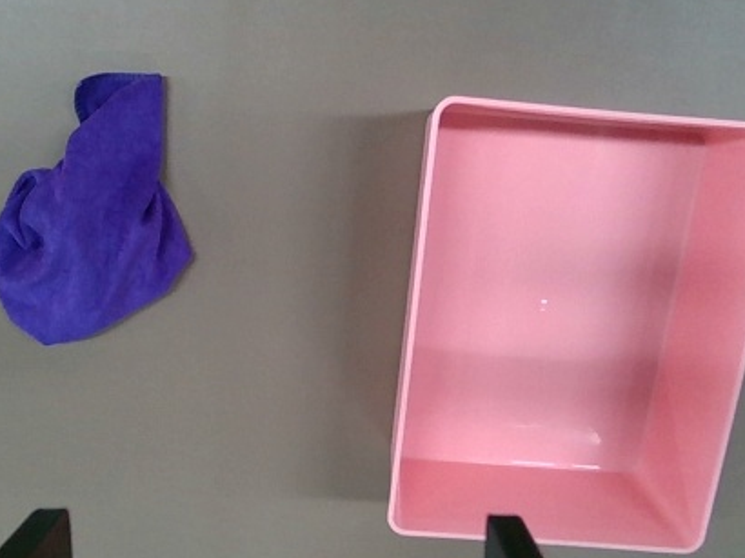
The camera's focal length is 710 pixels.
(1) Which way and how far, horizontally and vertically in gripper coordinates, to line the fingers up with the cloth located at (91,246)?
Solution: 170 mm to the left, then 35 mm up.
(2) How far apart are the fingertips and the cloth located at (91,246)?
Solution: 422 mm.
